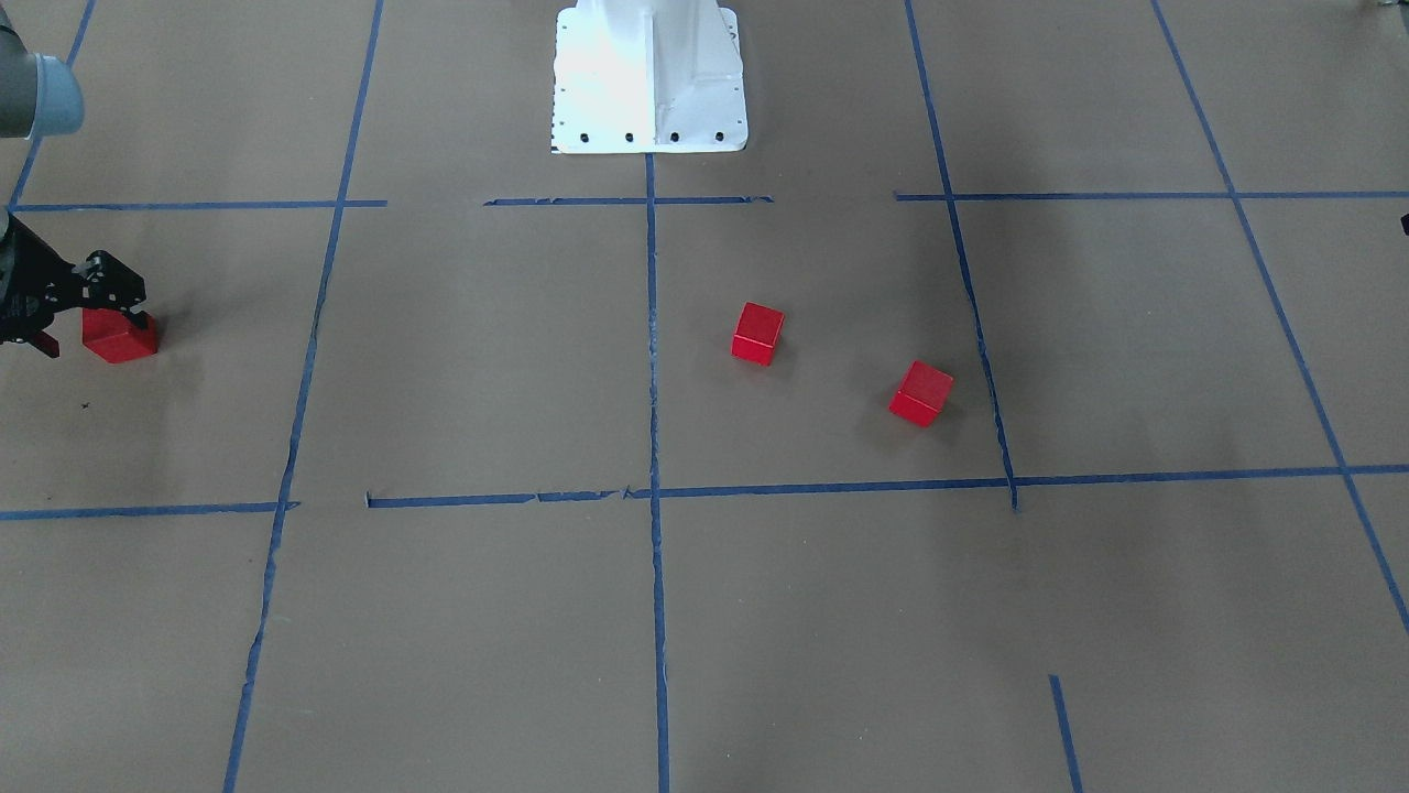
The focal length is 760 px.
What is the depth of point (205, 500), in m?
0.811
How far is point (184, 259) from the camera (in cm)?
93.0
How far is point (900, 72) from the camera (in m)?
1.114
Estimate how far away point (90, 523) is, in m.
0.795
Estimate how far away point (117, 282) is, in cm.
76.9
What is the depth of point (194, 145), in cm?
100.0
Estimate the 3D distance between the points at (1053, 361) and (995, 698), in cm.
40.6
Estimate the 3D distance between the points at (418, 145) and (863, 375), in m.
0.661
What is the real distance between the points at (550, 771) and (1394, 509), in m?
0.967
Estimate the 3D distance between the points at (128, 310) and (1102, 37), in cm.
134.9
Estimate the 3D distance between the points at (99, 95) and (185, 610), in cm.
72.8
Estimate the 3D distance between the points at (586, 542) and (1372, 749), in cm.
81.7
